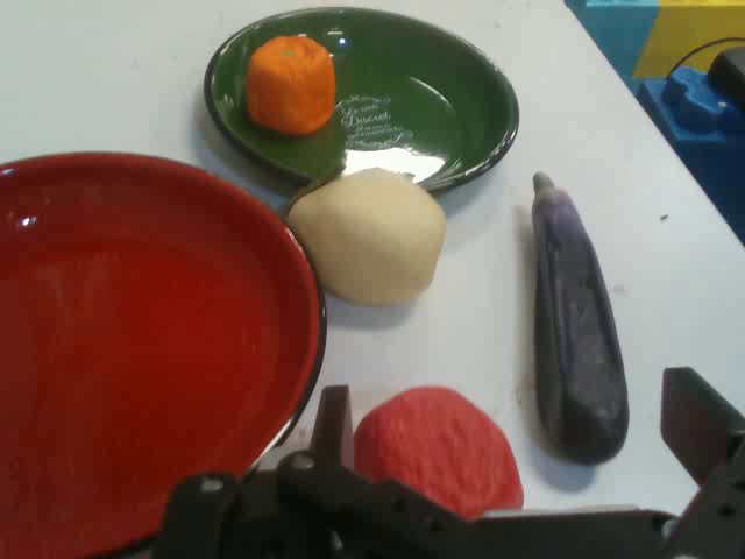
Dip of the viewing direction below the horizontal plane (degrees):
48
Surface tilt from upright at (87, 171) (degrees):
34
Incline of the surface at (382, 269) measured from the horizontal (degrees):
74
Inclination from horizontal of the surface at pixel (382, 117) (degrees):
1
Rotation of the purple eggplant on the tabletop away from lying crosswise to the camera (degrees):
84
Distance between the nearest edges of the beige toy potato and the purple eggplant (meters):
0.060
